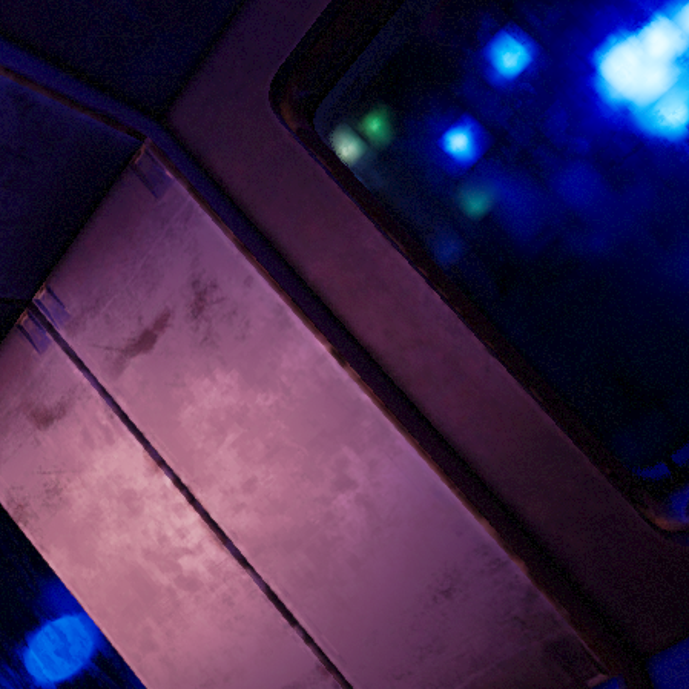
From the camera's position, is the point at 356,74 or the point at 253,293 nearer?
the point at 253,293

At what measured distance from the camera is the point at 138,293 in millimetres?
962

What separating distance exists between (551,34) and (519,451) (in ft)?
2.60

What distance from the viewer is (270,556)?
3.14ft

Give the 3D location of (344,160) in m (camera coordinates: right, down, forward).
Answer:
(0.00, -0.41, 1.08)

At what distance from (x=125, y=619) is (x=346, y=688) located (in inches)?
20.1

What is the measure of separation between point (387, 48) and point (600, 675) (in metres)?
1.22

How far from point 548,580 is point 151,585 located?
80 centimetres

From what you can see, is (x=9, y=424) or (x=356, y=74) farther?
(x=9, y=424)

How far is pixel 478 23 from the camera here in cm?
95

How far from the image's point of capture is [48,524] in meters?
1.15

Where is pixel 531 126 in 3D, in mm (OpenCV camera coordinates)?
(374, -431, 943)

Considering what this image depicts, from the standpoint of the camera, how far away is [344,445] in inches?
34.0

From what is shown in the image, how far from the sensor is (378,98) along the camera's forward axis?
1.04 m

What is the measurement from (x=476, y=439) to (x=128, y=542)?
759 millimetres

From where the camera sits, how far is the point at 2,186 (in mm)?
835

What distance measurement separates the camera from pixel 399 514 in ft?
2.79

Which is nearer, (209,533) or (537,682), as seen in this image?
(537,682)

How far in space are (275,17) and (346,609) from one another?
1.10 meters

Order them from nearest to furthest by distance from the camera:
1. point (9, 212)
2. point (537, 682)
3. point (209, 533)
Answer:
point (537, 682) → point (9, 212) → point (209, 533)

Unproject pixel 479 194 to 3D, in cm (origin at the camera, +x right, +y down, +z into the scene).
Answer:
(28, -31, 100)

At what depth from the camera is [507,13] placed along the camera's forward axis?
0.93 m

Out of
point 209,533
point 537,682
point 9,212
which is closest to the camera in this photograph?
point 537,682
